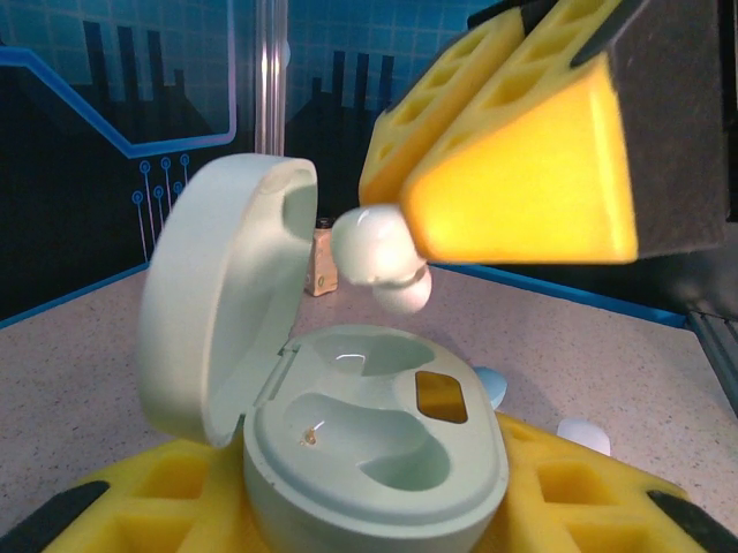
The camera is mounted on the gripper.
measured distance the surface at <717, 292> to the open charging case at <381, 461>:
757 mm
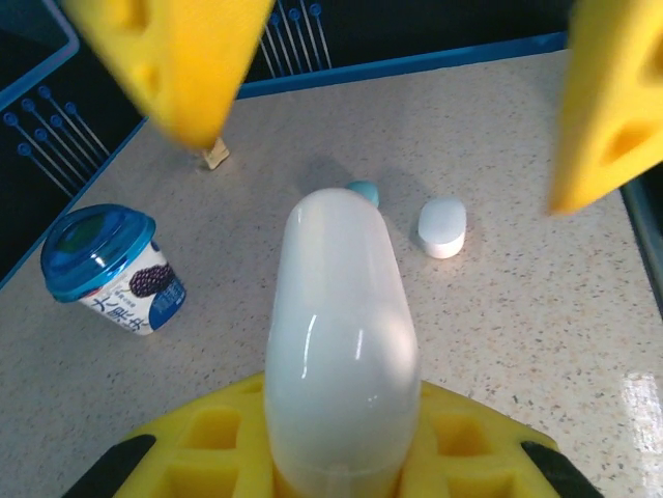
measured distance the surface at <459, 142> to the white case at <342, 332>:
454 mm
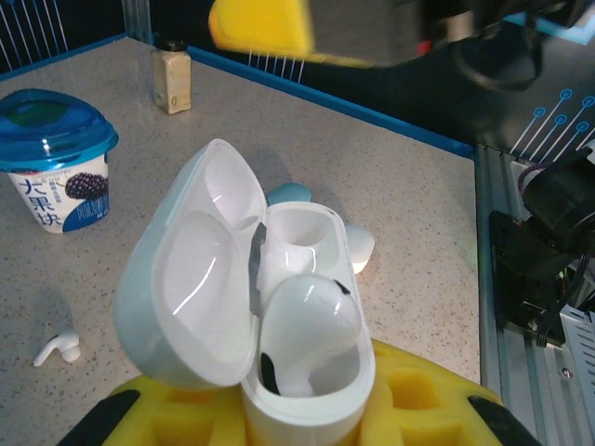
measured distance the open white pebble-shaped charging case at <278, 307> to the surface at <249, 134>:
512 mm
